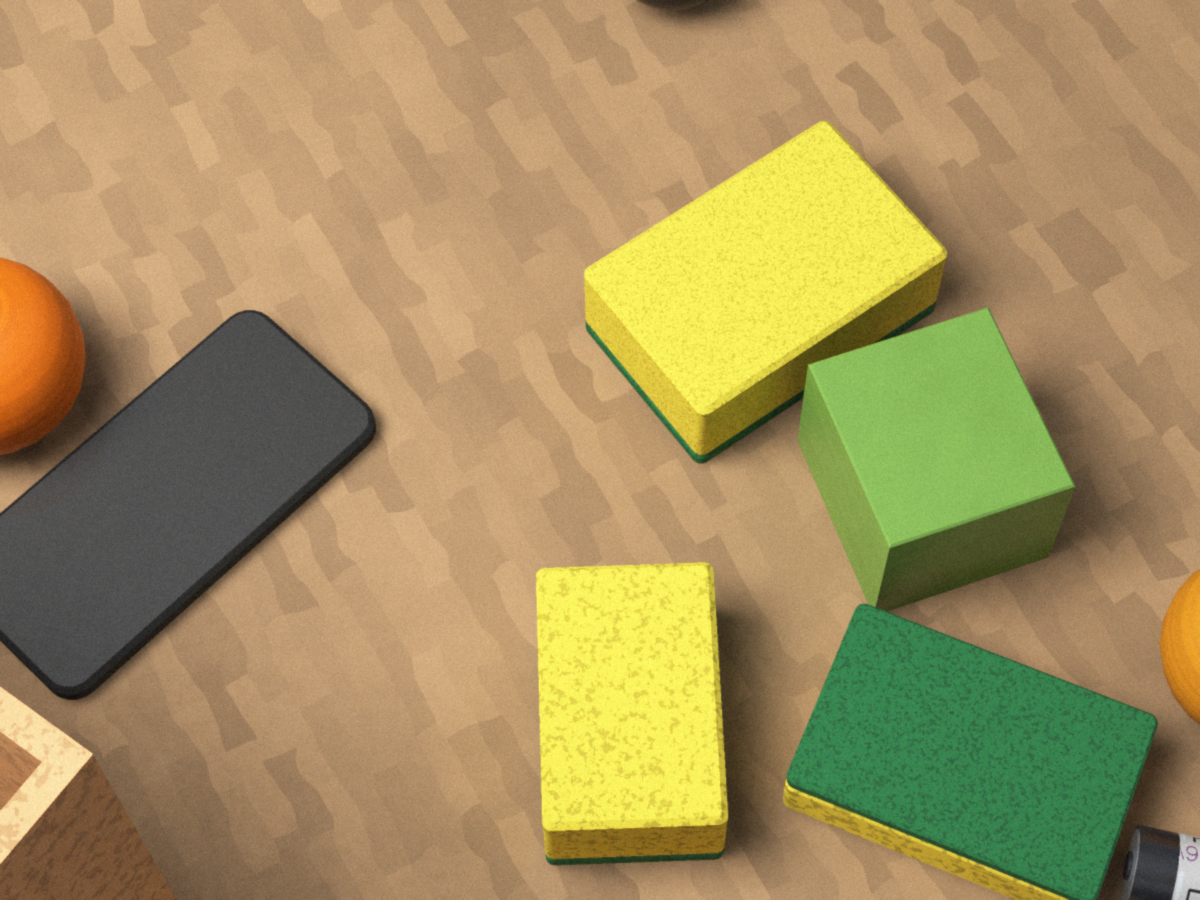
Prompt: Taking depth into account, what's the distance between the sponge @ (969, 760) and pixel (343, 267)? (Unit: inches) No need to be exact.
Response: Straight-line distance, the sponge @ (969, 760) to pixel (343, 267): 11 in.

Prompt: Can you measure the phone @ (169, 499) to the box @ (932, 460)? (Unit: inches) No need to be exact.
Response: Measured point to point, the phone @ (169, 499) and the box @ (932, 460) are 10 in apart.

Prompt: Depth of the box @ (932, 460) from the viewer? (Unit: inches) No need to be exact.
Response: The box @ (932, 460) is at a depth of 31 in.

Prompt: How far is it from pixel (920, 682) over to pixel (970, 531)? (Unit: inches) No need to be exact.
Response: The 3D distance between pixel (920, 682) and pixel (970, 531) comes to 2 in.

